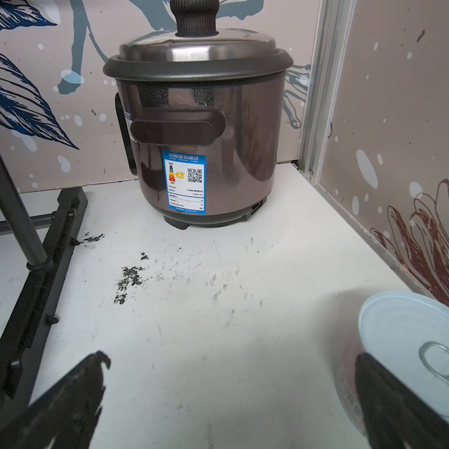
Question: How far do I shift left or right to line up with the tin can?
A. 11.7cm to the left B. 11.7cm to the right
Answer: B

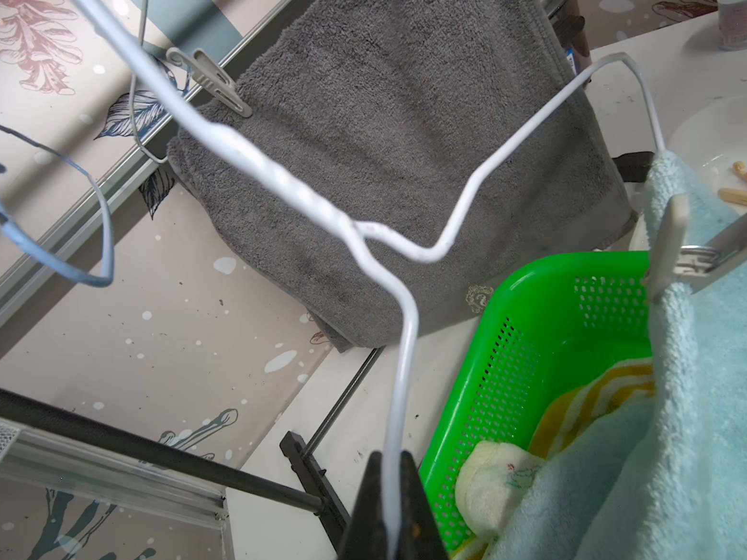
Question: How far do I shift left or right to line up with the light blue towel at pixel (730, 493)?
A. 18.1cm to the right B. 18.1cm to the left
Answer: A

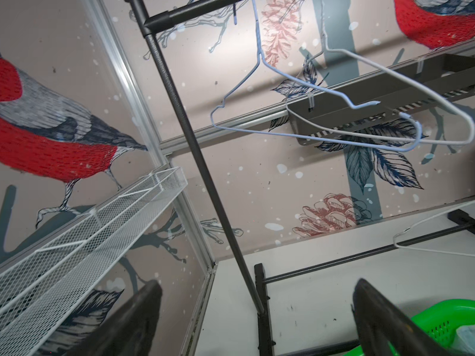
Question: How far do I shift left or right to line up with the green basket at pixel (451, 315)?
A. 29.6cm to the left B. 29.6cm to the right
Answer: B

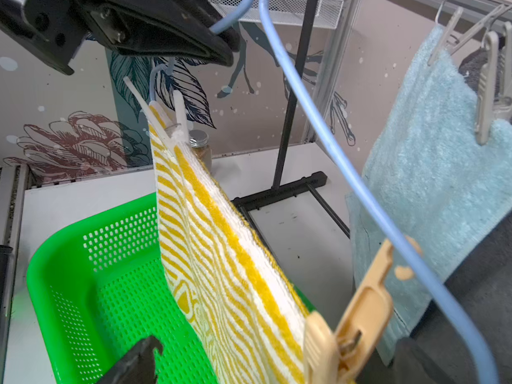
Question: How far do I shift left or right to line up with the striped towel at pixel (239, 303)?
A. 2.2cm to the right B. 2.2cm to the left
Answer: B

